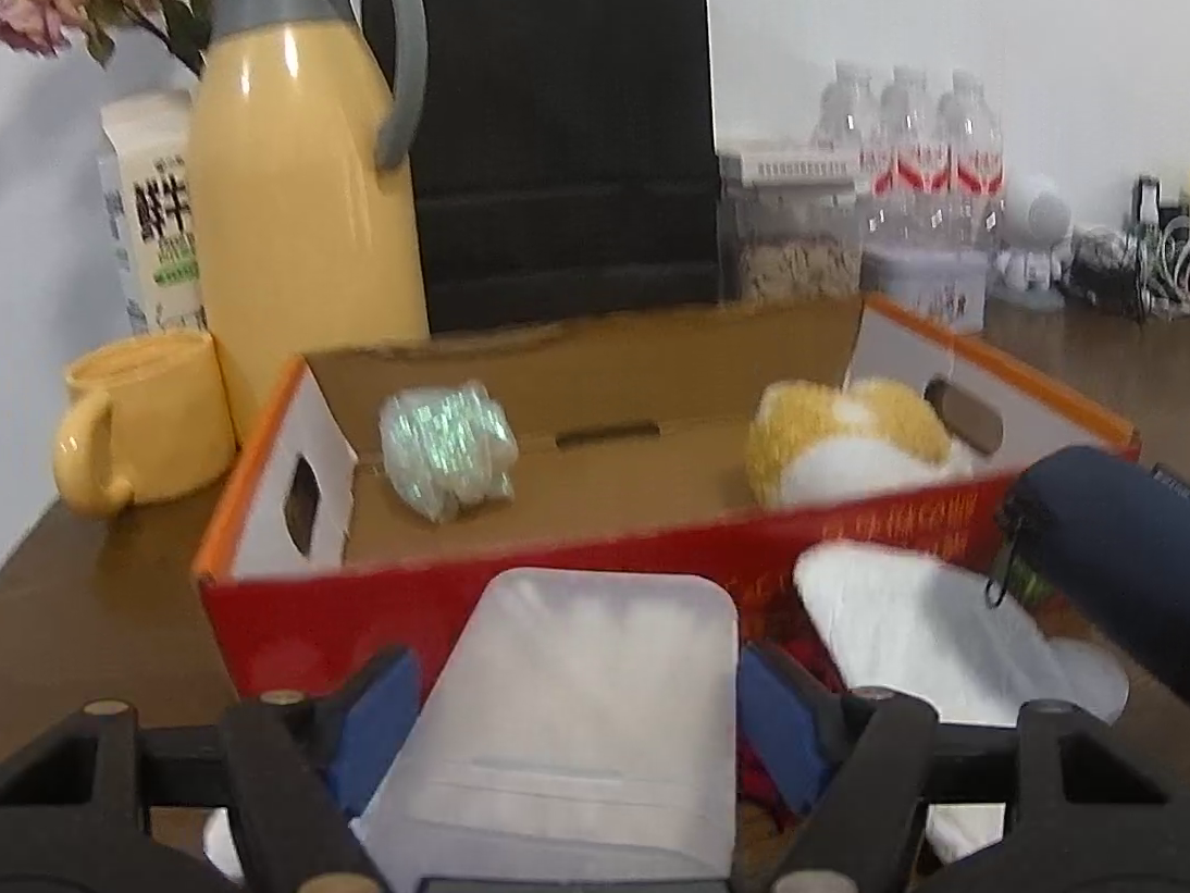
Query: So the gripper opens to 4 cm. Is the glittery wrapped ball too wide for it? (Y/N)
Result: Y.
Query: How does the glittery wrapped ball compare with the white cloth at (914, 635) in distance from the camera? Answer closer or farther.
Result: Farther.
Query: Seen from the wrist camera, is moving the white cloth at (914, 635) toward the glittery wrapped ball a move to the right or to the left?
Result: Left.
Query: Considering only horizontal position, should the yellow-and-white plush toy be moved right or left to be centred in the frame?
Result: Left.
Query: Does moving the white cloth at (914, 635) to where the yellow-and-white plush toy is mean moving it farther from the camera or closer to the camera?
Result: Farther.
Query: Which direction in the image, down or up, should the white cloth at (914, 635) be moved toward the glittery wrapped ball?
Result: Up.
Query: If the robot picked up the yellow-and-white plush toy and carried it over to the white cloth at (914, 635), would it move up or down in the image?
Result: Down.
